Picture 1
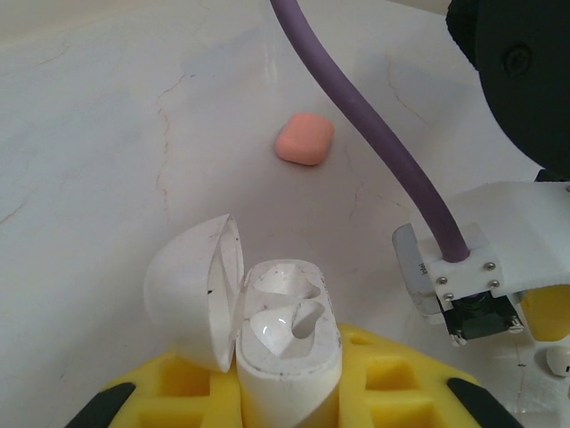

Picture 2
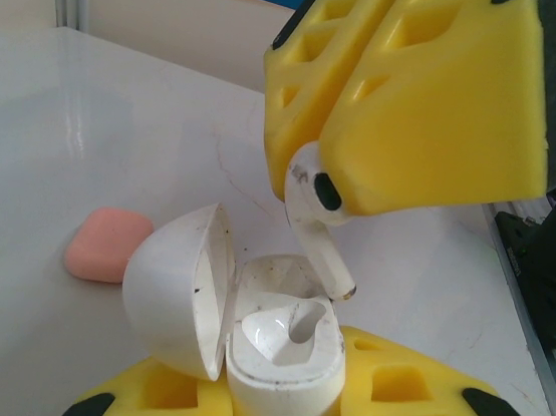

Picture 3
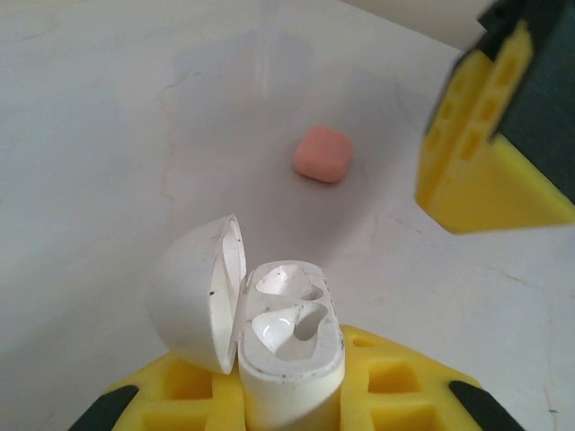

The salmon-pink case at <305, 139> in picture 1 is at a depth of 30 cm.
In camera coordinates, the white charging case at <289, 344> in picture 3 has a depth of 7 cm.
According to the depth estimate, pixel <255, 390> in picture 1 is 6 cm from the camera.
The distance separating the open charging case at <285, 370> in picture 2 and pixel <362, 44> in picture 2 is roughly 6 cm.
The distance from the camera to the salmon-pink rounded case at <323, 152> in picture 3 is 29 cm.
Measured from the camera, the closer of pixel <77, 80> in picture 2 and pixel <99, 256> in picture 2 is pixel <99, 256> in picture 2.
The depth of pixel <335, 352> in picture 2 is 7 cm.
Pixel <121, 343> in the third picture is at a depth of 18 cm.
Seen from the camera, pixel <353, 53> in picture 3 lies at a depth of 49 cm.
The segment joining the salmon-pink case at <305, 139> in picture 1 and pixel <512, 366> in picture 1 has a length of 22 cm.
